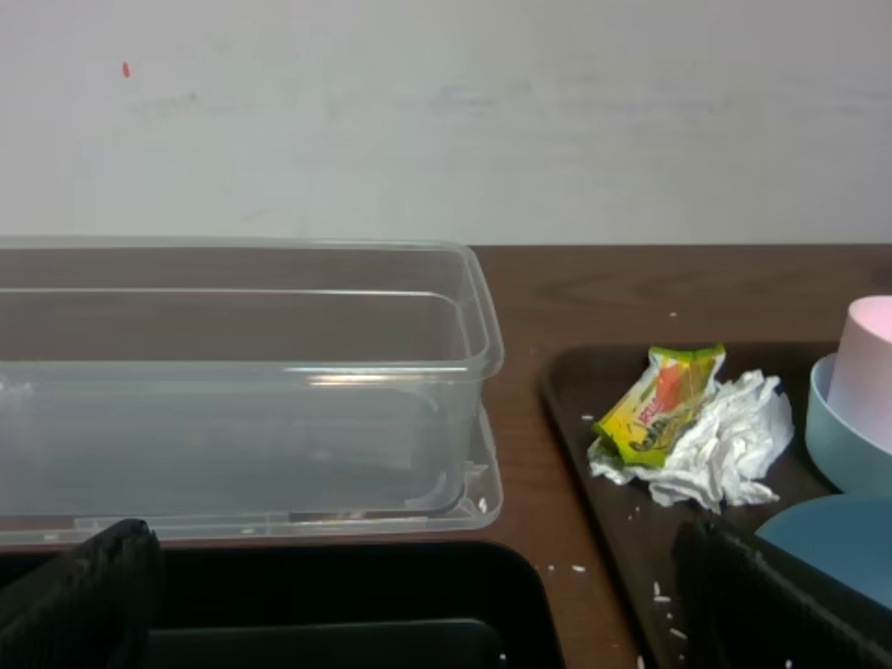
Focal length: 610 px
Which side of the frame must the tissue @ [727, 443] be shifted toward so it is in line with the gripper?
(a) right
(b) left
(b)
which way from the wrapper @ [656, 400] is the gripper in the image, left or right?
(a) left
(b) right
(a)
After the gripper moves 0.34 m in its pointing direction, are the fingertips short of the point level with the tissue @ [727, 443]?
(a) Yes
(b) No
(b)
